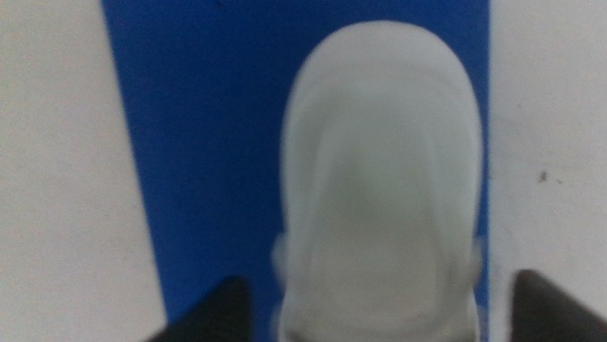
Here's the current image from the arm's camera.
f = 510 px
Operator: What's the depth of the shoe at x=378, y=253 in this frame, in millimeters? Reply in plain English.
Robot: It's 136 millimetres away.
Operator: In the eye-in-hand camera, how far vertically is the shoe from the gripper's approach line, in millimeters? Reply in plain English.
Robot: Just 4 millimetres up.
